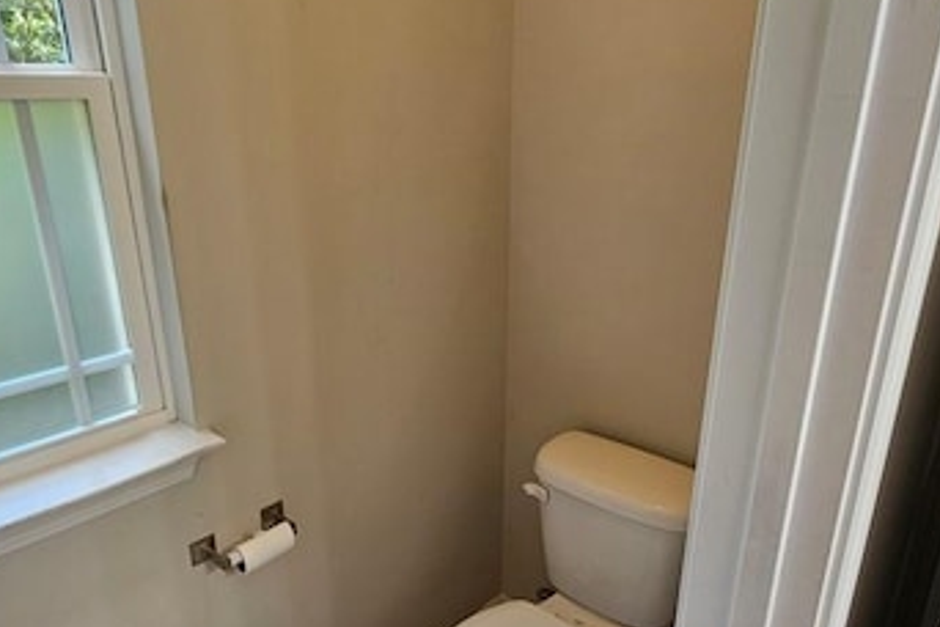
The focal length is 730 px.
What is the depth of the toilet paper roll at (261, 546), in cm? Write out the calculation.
Opposite edges: (229, 568), (294, 528)
Real size ≈ 14.1 cm
Size in pixels = √((294 − 229)² + (568 − 528)²) = 76 px
Depth = focal length × real size / size in pixels = 730 × 14.1 / 76 = 135.4 cm
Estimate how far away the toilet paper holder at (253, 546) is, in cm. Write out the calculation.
Opposite edges: (196, 568), (294, 520)
Real size ≈ 19.6 cm
Size in pixels = √((294 − 196)² + (568 − 520)²) = 109 px
Depth = focal length × real size / size in pixels = 730 × 19.6 / 109 = 131.3 cm
